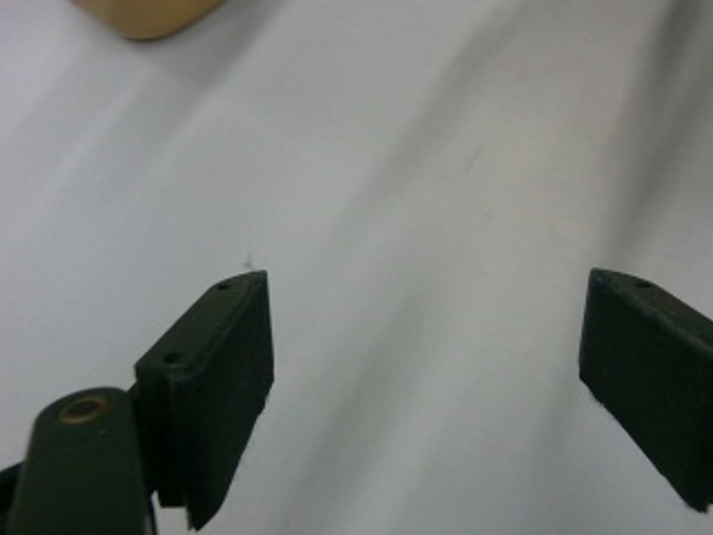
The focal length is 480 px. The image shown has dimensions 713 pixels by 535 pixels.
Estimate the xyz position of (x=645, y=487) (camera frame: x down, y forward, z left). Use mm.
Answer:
(73, 153, -96)

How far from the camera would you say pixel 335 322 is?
173 millimetres

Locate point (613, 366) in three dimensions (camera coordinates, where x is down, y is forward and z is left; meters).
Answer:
(0.019, 0.087, -0.048)

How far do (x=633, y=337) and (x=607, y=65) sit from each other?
0.157 m

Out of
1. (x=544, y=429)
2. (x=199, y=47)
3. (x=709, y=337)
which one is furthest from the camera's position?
(x=199, y=47)

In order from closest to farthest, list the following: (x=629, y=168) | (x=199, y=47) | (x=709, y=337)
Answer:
(x=709, y=337)
(x=629, y=168)
(x=199, y=47)

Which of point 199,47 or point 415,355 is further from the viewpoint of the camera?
point 199,47

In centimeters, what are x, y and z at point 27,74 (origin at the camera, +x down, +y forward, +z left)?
(-7.9, 20.6, 13.4)

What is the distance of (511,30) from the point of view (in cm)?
19.9

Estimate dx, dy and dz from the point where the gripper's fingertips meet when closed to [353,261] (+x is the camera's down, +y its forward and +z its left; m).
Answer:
(-0.009, 0.067, 0.019)

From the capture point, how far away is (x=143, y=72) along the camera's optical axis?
0.666ft

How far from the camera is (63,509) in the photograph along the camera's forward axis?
0.167 ft

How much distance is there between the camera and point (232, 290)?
0.300 feet

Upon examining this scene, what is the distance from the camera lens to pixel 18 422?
0.171 metres

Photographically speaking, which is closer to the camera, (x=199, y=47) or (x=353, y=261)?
(x=353, y=261)

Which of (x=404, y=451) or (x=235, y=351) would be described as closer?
(x=235, y=351)

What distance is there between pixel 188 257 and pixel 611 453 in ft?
0.539

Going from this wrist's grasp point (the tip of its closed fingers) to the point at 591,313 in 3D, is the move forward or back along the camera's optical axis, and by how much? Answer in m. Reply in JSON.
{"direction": "back", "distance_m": 0.018}

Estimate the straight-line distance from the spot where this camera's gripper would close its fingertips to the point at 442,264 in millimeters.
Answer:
67

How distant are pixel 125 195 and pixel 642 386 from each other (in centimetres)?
18.3

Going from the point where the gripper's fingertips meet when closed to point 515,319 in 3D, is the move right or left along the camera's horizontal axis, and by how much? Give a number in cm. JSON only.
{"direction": "right", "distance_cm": 3.9}

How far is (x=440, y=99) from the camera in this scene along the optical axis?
19.3 cm

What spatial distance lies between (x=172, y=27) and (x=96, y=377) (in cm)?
13.9

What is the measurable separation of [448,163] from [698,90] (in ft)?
0.358

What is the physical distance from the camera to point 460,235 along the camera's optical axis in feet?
0.585

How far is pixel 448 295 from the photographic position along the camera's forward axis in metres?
0.173

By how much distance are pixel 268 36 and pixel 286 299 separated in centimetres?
11.2
